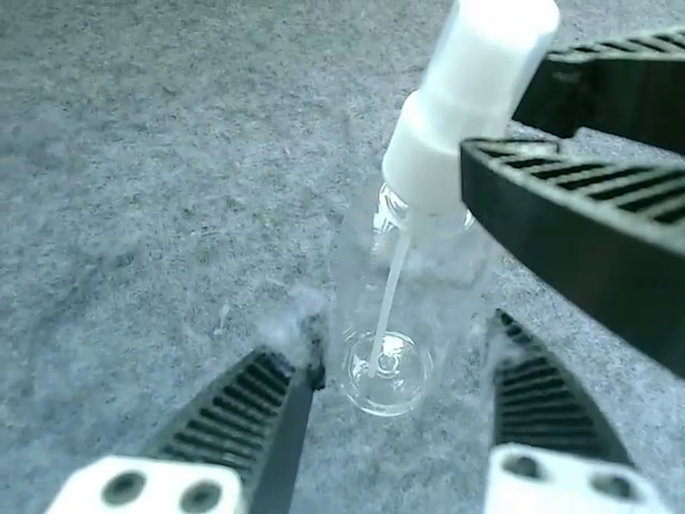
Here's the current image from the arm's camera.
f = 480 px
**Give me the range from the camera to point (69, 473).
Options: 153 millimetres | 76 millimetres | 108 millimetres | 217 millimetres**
153 millimetres

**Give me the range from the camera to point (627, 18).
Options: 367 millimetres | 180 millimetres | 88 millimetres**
367 millimetres

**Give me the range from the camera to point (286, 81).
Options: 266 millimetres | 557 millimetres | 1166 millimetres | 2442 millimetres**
266 millimetres

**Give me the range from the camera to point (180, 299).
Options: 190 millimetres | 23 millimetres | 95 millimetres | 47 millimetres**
190 millimetres

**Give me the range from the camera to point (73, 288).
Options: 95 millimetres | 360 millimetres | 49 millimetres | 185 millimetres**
185 millimetres

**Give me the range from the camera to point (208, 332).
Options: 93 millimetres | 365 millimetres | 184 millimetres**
184 millimetres

